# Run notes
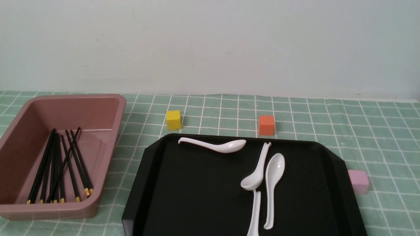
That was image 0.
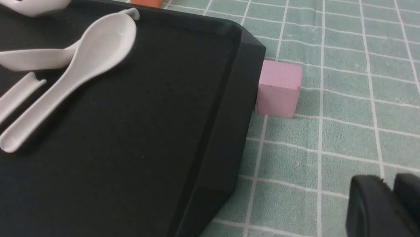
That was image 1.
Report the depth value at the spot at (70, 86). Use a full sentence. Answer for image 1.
In camera coordinates, the spot at (70, 86) has a depth of 33.5 centimetres.
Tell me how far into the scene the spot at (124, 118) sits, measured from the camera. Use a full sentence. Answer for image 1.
As far as I can tell, the spot at (124, 118) is 31.9 centimetres from the camera.
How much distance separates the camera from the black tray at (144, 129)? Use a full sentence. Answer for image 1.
From the lens, the black tray at (144, 129) is about 31.0 centimetres away.
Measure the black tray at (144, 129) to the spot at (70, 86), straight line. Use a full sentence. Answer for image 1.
The distance from the black tray at (144, 129) to the spot at (70, 86) is 8.0 centimetres.
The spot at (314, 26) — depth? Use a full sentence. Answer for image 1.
The range from the camera to the spot at (314, 26) is 43.8 centimetres.
